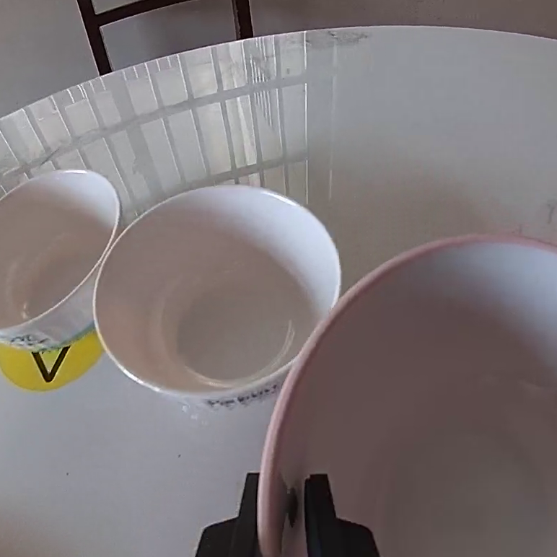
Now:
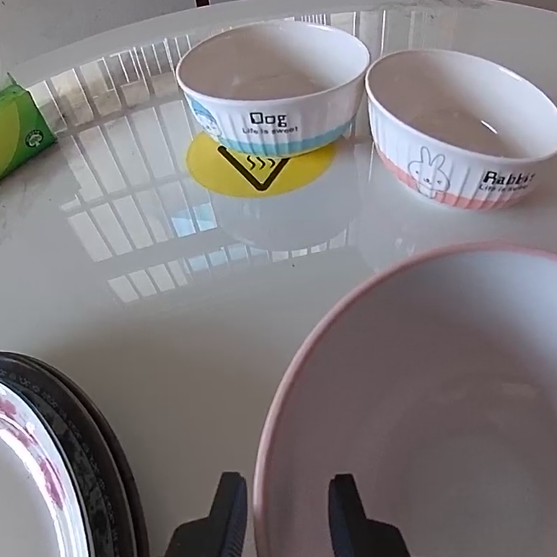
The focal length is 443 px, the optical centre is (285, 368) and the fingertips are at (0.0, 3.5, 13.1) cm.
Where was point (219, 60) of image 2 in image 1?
out of view
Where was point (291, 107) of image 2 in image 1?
[33, 327]
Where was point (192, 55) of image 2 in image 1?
out of view
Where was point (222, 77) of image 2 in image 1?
[0, 266]
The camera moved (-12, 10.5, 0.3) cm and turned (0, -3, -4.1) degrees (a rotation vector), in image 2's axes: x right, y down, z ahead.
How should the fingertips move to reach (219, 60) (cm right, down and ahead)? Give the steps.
Match in image 1: out of view, so can't triangulate
Depth ~ 24.0 cm
Right of the camera ~ -4.3 cm
Down from the camera ~ -20.4 cm
From the fingertips = (right, down, depth) - fingertips = (-4.3, -20.4, 24.0) - (0.0, 3.5, 13.1) = (-4.3, -23.9, 10.9) cm
Would closing now pinch that exact spot? no
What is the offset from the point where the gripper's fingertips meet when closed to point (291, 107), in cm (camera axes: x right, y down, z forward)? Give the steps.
Match in image 1: (33, 327)
Lens distortion: too large to triangulate
Depth ~ 19.7 cm
Right of the camera ~ 0.3 cm
Down from the camera ~ -13.2 cm
From the fingertips = (right, down, depth) - fingertips = (0.3, -13.2, 19.7) - (0.0, 3.5, 13.1) = (0.3, -16.7, 6.6) cm
Would closing now pinch that exact spot? no
